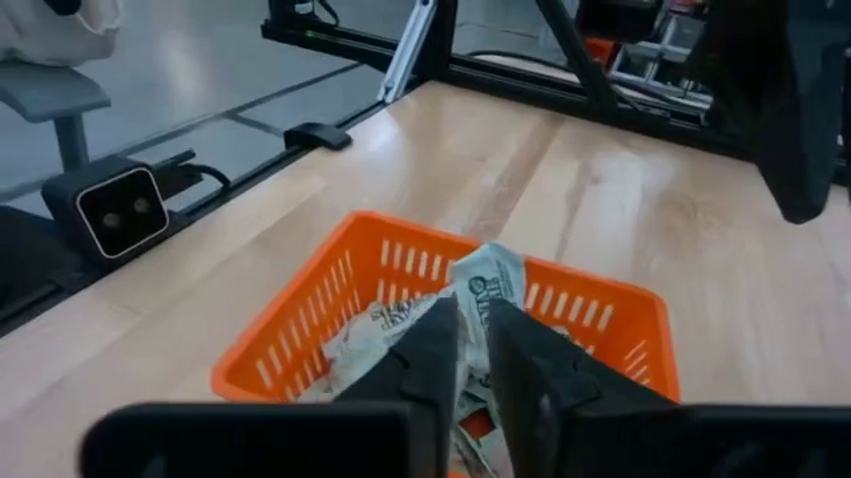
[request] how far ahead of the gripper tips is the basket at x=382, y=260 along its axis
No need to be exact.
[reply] 11 cm
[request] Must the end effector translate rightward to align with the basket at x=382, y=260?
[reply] no
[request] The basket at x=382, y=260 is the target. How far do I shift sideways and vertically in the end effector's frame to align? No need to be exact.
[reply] left: 3 cm, then down: 3 cm
